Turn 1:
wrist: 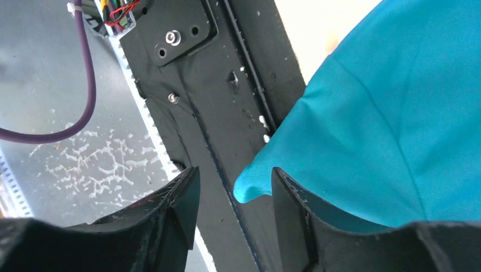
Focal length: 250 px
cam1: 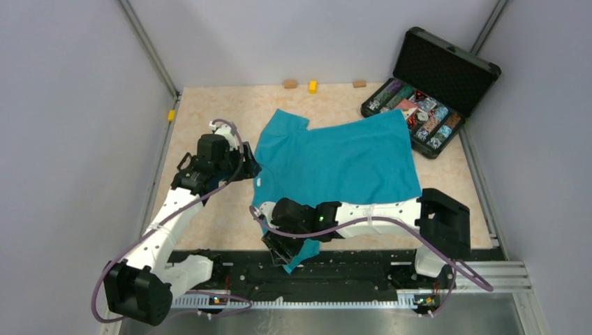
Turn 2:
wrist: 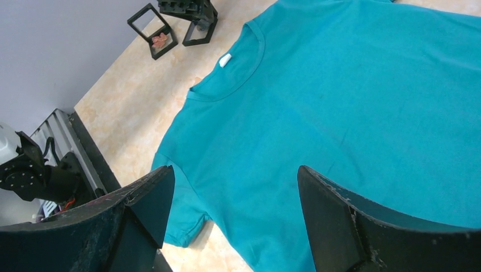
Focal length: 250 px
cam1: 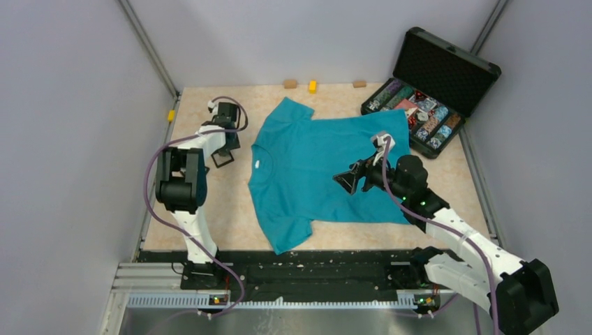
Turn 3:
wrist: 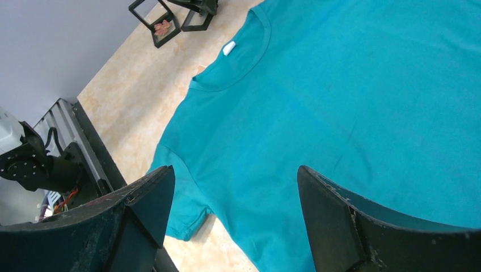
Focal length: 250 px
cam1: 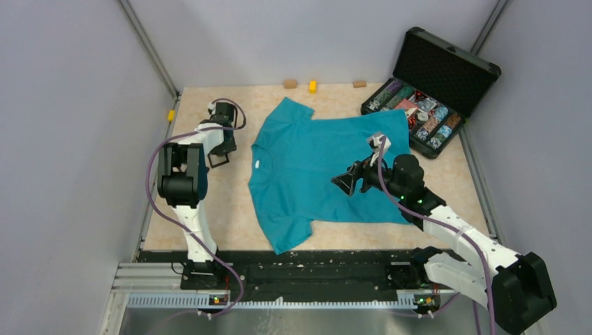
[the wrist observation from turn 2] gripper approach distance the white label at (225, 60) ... 323 millimetres
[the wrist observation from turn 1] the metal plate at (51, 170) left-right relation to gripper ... left
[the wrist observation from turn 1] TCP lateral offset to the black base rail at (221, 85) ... 12 millimetres to the left
